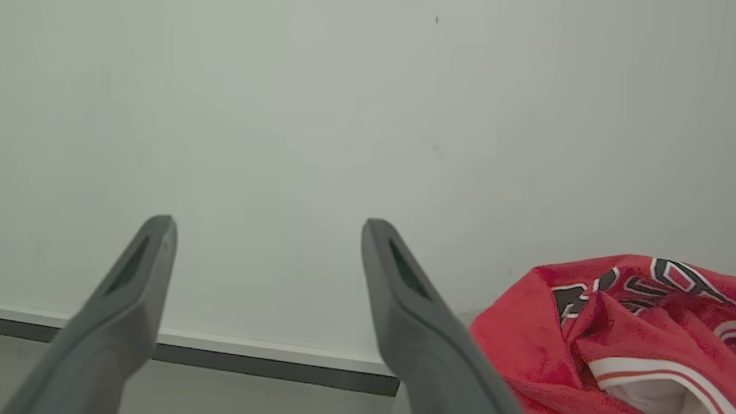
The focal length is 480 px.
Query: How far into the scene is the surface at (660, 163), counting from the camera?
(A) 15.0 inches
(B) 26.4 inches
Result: B
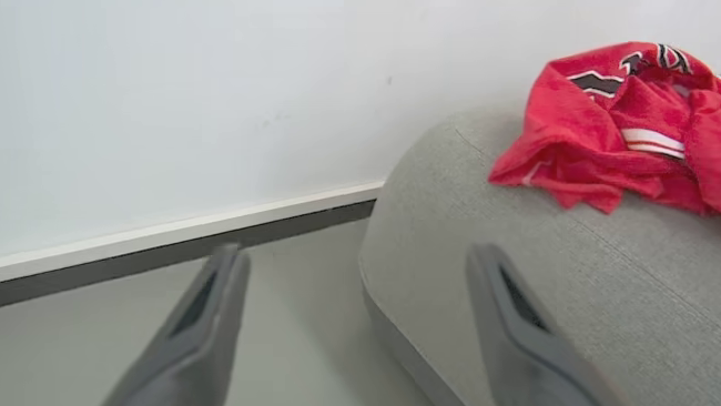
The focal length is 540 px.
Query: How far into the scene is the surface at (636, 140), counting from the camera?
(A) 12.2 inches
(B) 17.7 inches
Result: B
